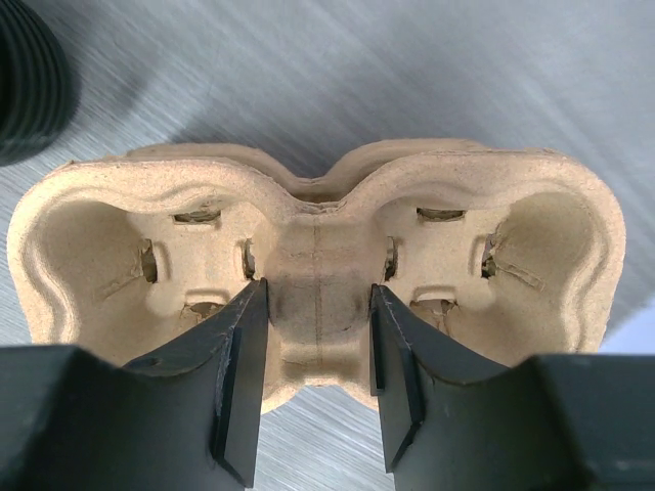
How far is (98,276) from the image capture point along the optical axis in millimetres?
155

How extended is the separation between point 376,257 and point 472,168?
0.154 feet

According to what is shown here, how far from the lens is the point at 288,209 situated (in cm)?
12.8

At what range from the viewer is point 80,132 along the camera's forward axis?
22.5 centimetres

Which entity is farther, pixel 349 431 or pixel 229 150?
pixel 349 431

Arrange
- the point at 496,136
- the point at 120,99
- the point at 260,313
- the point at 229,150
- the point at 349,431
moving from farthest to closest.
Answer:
the point at 349,431 > the point at 496,136 > the point at 120,99 > the point at 229,150 > the point at 260,313

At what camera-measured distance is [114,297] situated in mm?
162

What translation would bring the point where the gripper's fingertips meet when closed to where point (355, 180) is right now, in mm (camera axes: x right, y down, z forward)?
(14, -45, 22)

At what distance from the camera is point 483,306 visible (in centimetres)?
18.5

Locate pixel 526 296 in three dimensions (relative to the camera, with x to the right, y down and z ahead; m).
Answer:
(0.082, 0.021, 0.166)

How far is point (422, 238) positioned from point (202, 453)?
128mm

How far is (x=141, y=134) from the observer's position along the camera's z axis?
0.748 ft

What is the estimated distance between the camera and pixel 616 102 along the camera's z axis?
0.247 m

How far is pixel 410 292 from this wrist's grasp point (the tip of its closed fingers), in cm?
5.5

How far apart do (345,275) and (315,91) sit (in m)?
0.136

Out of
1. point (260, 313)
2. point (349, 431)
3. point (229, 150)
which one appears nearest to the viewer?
point (260, 313)

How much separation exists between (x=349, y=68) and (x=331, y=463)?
293 mm

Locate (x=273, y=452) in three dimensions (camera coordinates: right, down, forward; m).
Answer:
(-0.043, 0.163, 0.312)

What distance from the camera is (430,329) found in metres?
0.098

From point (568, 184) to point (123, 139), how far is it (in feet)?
0.731

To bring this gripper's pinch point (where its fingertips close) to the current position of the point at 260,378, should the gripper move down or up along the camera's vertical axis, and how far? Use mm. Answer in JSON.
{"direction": "down", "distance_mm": 22}

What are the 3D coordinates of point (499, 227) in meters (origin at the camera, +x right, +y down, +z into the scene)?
(0.074, -0.008, 0.173)

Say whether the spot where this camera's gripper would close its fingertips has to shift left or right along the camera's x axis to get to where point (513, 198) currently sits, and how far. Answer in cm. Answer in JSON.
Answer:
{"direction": "right", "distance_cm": 6.3}

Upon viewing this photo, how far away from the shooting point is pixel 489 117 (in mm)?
242

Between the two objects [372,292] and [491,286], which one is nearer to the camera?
[372,292]

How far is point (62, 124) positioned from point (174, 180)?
0.465 feet

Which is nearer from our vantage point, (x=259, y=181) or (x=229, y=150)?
(x=259, y=181)
